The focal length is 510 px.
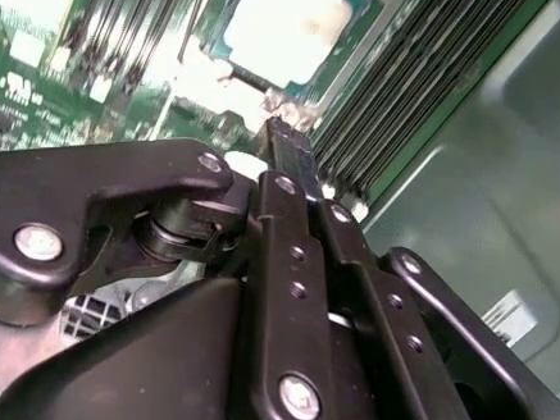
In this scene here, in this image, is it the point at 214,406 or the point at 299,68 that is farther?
the point at 299,68

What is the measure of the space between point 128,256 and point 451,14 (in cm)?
17.8

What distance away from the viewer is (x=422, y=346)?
3.54 inches

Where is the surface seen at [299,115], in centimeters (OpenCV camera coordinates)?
(0.9, -4.4, 23.6)

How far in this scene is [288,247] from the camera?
0.10 m

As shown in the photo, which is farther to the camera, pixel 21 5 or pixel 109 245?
pixel 21 5

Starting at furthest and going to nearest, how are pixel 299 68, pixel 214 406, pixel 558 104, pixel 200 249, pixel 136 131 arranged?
pixel 136 131 → pixel 299 68 → pixel 558 104 → pixel 200 249 → pixel 214 406

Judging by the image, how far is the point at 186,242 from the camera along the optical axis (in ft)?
0.37

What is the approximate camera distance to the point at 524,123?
20.6 centimetres

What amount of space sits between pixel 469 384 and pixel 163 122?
180 mm

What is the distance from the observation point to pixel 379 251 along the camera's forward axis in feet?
0.83

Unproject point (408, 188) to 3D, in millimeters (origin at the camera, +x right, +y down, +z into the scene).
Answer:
(63, -11, 256)

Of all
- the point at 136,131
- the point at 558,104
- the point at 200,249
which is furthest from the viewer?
the point at 136,131

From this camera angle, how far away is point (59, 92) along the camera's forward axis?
0.23m

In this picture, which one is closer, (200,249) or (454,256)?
(200,249)

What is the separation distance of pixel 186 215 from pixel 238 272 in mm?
17

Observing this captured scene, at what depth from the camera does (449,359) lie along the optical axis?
0.11 m

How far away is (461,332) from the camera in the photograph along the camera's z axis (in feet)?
0.36

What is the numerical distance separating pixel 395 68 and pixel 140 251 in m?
0.16

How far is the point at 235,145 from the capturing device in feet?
0.82

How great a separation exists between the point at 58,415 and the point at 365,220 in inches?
9.16

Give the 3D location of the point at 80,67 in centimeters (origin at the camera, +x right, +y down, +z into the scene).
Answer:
(-8.5, -6.0, 20.6)

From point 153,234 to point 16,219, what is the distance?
0.133 ft
